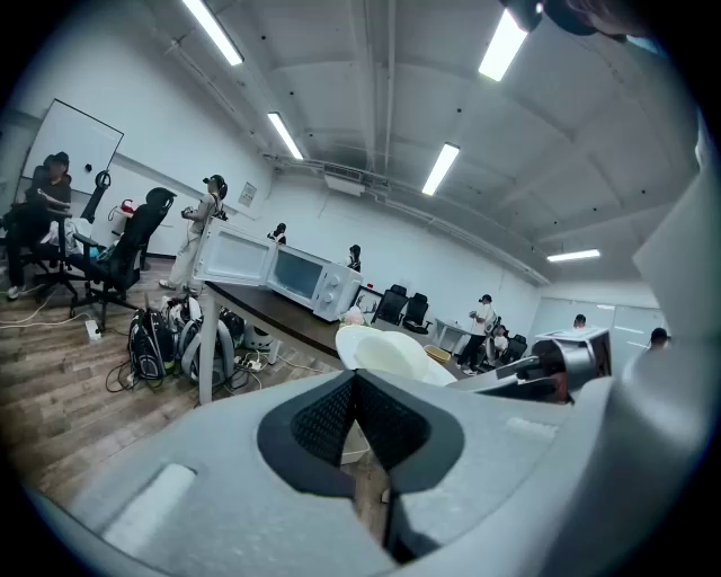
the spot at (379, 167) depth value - 3.4 m
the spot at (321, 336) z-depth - 0.6 m
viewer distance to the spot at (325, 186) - 4.1 m
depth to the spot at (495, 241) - 3.4 m
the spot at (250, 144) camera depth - 2.9 m
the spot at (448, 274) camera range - 3.8 m
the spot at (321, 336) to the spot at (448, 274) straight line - 4.0 m
